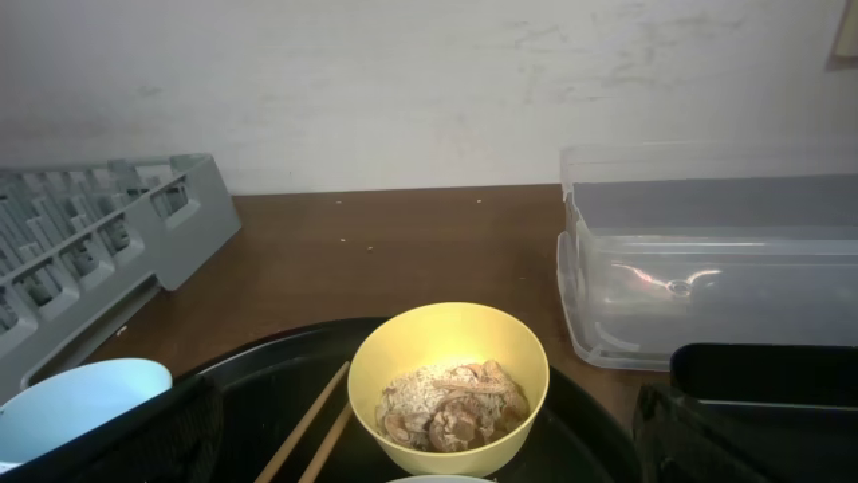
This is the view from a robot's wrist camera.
Horizontally in the image, which side of the round black tray at 272,374 is the gripper on? Answer: right
Measured directly from the gripper's fingertips, is the yellow bowl at 443,333 at most 13 inches away? Yes or no? Answer: yes
moving the gripper 4.7 inches forward: do the fingertips end up short of the round black tray at 272,374? Yes or no? Answer: yes
